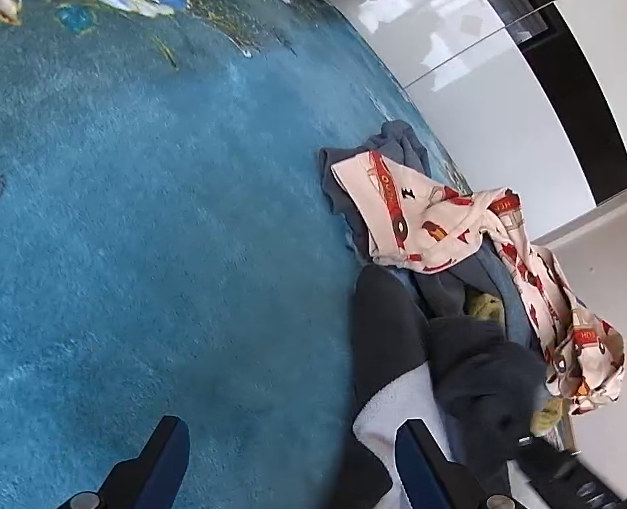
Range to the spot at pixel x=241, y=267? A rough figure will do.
It's roughly 23 cm from the lens.

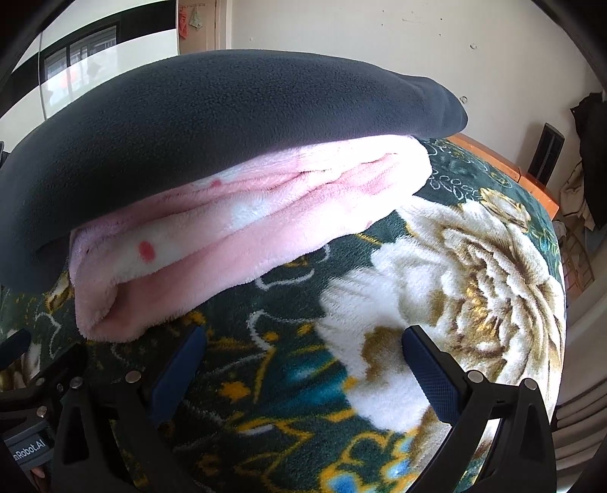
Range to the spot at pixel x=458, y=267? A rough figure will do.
It's roughly 20 cm from the lens.

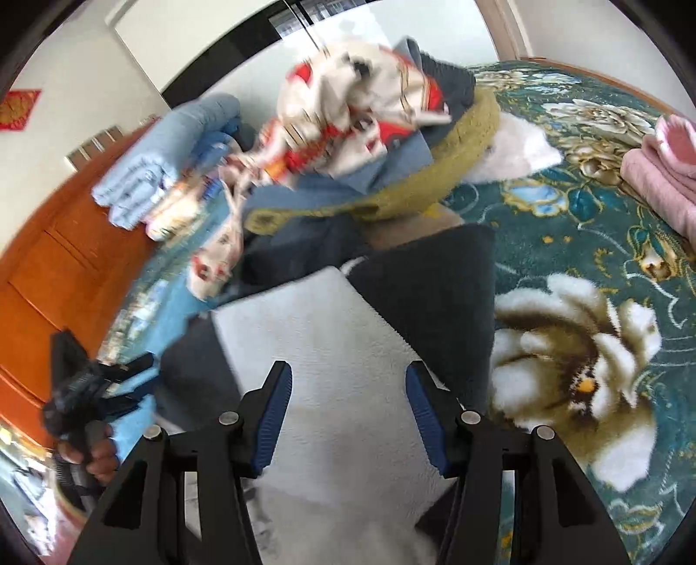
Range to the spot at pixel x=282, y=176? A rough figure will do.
It's roughly 18 cm from the lens.

